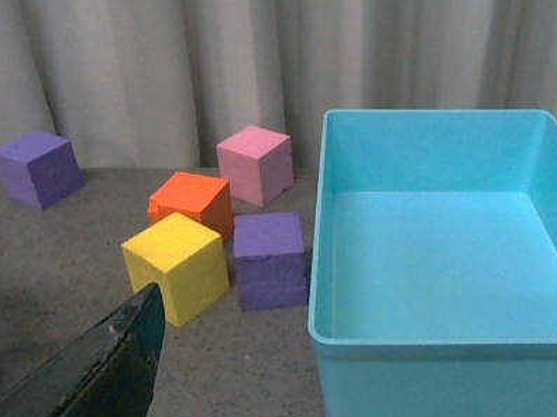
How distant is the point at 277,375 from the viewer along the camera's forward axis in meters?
0.437

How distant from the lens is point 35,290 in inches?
21.40

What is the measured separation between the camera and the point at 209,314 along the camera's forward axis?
496mm

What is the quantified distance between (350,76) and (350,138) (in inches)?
3.77

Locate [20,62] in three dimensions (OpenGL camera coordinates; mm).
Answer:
(-296, 169, -668)

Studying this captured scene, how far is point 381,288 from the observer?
507mm

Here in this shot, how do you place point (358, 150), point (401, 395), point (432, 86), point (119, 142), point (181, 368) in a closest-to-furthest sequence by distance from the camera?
1. point (401, 395)
2. point (181, 368)
3. point (358, 150)
4. point (432, 86)
5. point (119, 142)

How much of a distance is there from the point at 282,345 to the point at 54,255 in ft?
0.870

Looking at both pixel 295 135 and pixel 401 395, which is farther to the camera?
pixel 295 135

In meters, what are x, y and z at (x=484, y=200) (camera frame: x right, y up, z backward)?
(0.234, 0.008, -0.619)

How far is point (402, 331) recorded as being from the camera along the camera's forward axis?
0.462 metres

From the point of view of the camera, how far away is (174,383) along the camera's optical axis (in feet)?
1.437

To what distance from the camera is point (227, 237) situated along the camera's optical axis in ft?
1.899

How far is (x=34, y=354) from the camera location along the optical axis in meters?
0.476

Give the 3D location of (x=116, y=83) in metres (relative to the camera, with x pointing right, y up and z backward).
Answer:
(-0.190, 0.148, -0.678)

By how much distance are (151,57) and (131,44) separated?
2.6cm

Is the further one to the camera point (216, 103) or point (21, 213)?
point (216, 103)

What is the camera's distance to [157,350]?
10.1 cm

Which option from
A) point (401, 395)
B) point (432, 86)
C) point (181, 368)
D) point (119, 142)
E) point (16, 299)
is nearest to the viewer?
point (401, 395)

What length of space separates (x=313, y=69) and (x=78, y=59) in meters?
0.279

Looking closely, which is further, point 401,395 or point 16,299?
point 16,299

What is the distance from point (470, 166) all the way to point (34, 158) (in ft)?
1.586

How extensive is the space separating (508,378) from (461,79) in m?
0.408
